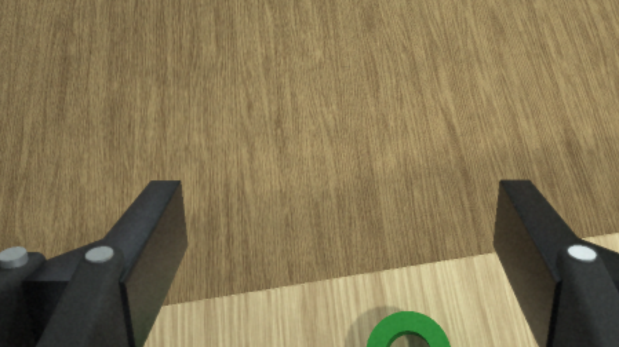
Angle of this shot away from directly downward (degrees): 25°
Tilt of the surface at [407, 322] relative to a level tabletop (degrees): 2°
